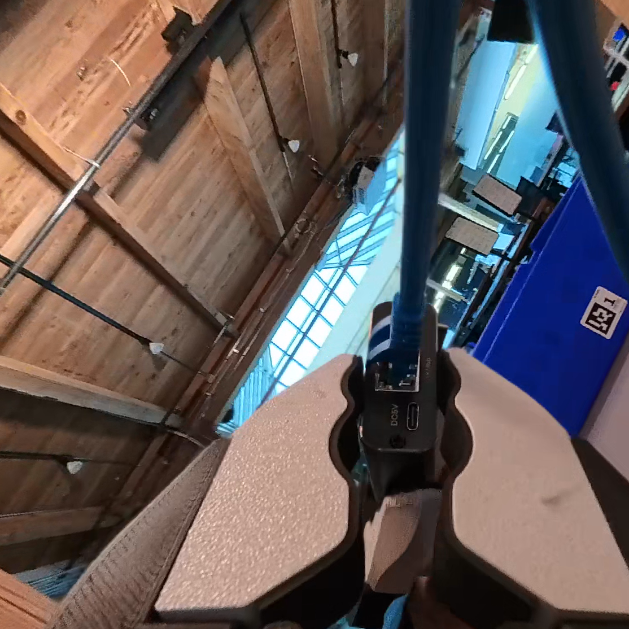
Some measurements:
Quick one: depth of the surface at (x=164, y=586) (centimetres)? About 6.5 centimetres.
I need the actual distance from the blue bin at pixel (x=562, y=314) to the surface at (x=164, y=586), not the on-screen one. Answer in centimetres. About 38.8 centimetres.
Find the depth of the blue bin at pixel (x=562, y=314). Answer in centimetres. About 36.8 centimetres.
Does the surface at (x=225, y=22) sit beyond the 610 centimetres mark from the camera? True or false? False.
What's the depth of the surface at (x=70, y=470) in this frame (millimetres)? About 4494 millimetres.
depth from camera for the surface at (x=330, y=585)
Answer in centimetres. About 6.5 centimetres.
